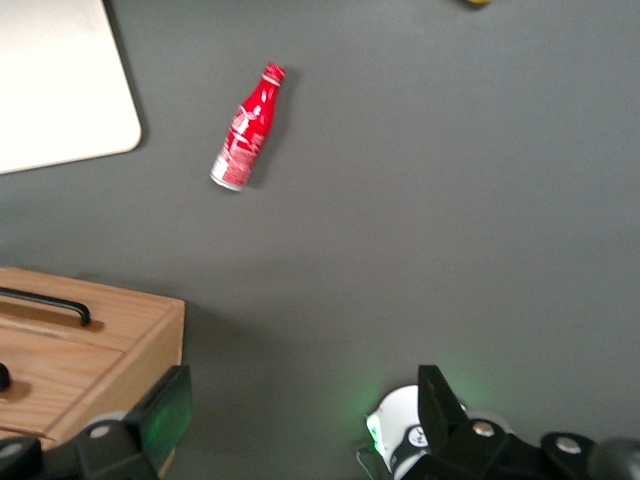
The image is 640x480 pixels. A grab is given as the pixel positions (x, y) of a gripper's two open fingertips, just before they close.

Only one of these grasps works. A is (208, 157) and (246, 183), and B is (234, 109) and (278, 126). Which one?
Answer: B

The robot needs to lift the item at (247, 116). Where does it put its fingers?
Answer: [[231, 116], [274, 138]]

